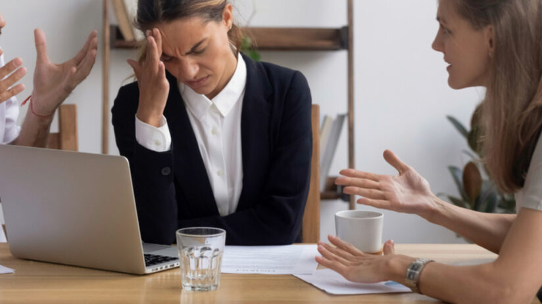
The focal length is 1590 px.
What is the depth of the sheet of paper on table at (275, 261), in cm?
290.3
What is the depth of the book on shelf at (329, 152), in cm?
434.6
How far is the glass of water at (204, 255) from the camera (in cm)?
269.9
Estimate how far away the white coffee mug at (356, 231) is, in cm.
284.6
